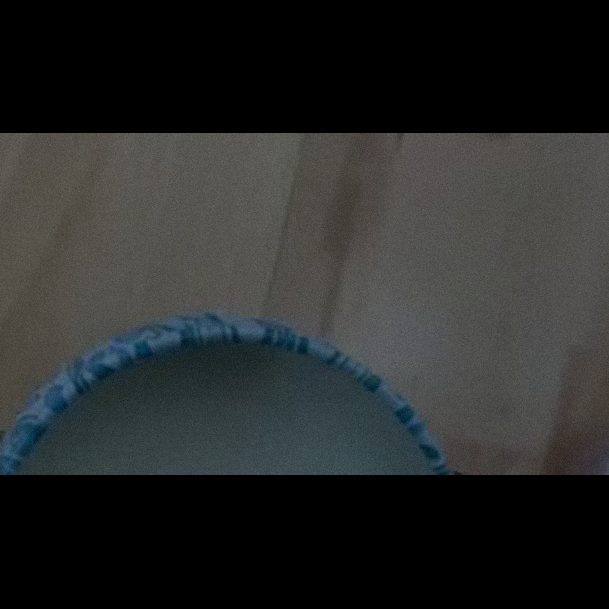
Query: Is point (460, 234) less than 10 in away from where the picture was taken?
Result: no
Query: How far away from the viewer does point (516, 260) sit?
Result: about 13.7 in
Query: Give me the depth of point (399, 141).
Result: about 13.7 in
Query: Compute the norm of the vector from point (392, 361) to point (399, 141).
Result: about 3.7 in
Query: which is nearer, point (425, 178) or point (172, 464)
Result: point (172, 464)
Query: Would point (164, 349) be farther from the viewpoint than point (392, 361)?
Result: no
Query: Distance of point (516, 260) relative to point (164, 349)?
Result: about 11.3 in
